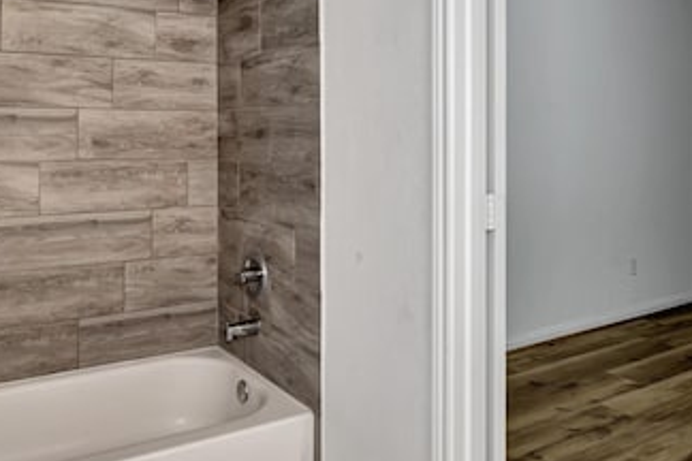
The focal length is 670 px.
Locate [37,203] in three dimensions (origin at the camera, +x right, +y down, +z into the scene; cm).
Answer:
(-124, -11, 254)

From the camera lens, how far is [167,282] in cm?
288

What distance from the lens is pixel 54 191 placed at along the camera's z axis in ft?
8.43

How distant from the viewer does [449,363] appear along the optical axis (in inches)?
71.5

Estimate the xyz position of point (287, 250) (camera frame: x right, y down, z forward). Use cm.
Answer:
(-23, 7, 249)

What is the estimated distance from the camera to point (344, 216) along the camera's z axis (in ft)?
7.17

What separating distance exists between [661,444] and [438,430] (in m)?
1.68

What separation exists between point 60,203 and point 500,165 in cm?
174

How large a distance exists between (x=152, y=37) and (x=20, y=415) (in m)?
1.61

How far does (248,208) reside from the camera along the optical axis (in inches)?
106

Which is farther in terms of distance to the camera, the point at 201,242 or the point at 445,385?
the point at 201,242

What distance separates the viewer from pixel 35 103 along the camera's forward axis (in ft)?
8.14

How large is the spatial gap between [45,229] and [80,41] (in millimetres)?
778

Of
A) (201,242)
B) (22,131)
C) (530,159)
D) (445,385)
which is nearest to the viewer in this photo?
(445,385)

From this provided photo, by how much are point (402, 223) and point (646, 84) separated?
12.8 feet

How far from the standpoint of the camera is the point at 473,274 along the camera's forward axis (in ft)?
5.86

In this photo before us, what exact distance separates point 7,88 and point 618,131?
407cm

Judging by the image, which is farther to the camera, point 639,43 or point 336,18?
point 639,43

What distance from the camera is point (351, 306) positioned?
2188 mm

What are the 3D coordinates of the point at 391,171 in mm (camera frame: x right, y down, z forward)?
(125, -176, 1971)

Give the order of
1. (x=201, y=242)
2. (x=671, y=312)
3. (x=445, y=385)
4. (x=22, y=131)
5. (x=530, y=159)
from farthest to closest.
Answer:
(x=671, y=312), (x=530, y=159), (x=201, y=242), (x=22, y=131), (x=445, y=385)

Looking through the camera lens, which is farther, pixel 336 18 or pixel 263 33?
pixel 263 33

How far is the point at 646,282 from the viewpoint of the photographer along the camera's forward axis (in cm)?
527
